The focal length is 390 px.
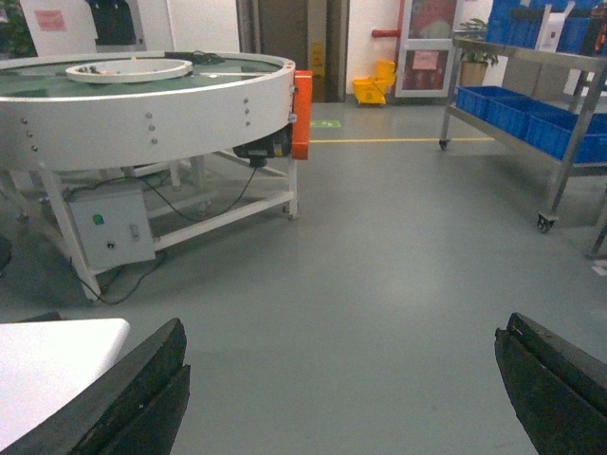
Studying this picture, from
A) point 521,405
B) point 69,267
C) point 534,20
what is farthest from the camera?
point 534,20

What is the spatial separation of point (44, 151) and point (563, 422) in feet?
5.123

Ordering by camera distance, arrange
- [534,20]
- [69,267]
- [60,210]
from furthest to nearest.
[534,20] > [69,267] > [60,210]

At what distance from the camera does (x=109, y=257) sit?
1.559 m

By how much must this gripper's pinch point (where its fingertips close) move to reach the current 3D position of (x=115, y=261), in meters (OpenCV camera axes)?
(-0.822, 0.077, 1.475)

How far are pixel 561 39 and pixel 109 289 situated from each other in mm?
2791

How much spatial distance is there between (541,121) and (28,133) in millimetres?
2469

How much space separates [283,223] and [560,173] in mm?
1530

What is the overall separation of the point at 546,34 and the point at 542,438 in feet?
9.086

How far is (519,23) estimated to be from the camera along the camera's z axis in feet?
8.212

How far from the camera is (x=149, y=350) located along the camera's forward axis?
0.275ft

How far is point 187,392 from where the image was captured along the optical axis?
4.26 inches

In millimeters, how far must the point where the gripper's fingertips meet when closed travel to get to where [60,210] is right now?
1599

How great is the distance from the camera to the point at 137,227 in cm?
154.7

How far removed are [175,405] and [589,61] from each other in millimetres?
2332

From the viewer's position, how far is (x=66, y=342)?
43.0 centimetres

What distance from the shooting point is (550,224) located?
7.059 ft

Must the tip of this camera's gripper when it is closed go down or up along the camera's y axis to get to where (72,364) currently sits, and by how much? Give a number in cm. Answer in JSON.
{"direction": "down", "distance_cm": 11.3}

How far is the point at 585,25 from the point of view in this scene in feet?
6.665

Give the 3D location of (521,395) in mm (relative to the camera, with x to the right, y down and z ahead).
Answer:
(54, 41, 98)

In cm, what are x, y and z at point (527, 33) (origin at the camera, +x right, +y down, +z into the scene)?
(136.1, -129.4, 241.5)

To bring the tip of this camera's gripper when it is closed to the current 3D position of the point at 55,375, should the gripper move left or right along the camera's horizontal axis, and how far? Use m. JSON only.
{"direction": "left", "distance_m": 0.274}

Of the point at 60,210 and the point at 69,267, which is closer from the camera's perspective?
the point at 60,210

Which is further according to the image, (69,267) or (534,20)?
(534,20)

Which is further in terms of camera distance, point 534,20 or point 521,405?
point 534,20

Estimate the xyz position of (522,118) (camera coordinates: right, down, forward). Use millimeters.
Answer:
(1299, -737, 2370)

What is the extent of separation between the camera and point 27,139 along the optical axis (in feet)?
4.116
